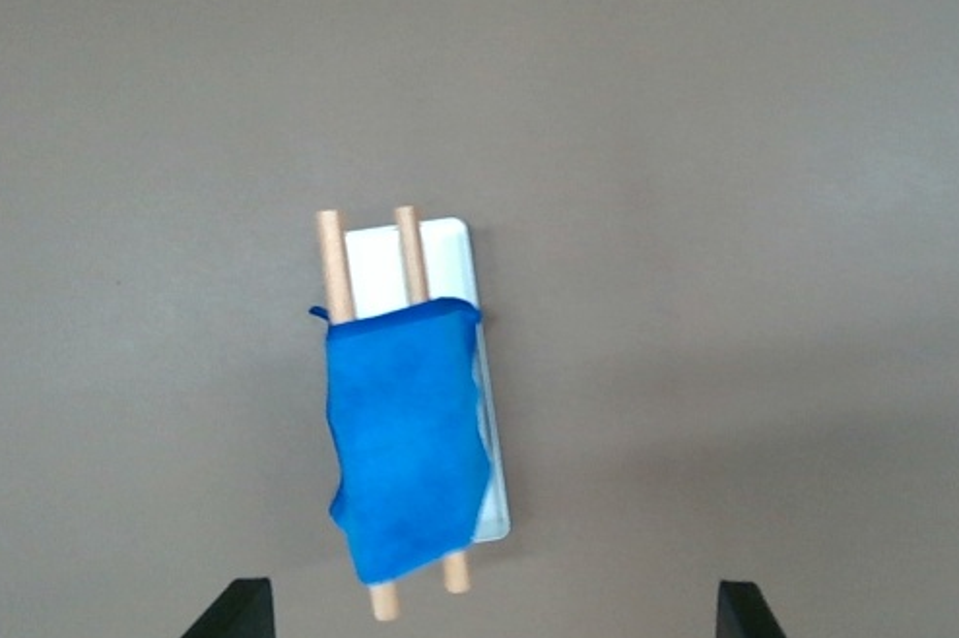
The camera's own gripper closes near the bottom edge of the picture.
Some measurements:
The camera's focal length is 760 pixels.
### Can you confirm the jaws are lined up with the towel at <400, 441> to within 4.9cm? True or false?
False

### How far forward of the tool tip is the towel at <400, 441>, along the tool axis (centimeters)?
Something like 26.8cm.

